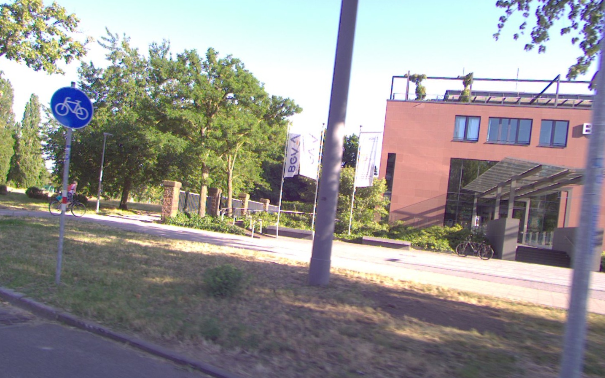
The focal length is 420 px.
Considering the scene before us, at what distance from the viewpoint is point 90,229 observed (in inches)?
586

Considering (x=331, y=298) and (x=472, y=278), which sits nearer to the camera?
(x=331, y=298)

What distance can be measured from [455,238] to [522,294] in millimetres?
17704

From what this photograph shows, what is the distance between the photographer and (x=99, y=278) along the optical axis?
6917 millimetres

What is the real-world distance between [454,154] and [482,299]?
31.7 metres

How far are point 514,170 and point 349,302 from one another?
2287cm

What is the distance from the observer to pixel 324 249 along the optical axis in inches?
318

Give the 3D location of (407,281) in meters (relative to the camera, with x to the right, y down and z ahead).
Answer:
(2.57, 2.18, 10.08)

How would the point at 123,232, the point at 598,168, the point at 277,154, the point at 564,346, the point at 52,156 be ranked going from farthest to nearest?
1. the point at 277,154
2. the point at 52,156
3. the point at 123,232
4. the point at 564,346
5. the point at 598,168

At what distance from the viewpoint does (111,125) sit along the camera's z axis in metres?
27.2

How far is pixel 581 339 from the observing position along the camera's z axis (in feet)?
11.8

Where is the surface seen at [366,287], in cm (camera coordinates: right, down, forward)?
(136, 201, 875)

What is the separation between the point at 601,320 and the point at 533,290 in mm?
3626

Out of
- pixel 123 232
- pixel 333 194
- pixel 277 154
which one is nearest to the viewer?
pixel 333 194

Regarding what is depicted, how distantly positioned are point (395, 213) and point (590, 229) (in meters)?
36.0

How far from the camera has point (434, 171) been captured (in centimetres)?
3870

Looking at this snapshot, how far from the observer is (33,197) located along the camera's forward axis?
105 ft

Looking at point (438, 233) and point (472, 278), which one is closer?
point (472, 278)

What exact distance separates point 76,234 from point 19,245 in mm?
3674

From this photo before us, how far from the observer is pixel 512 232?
24.3 meters

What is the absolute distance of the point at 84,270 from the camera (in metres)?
7.20

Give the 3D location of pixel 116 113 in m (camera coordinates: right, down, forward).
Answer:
(-12.93, -4.99, 28.97)

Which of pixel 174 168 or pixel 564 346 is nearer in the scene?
pixel 564 346
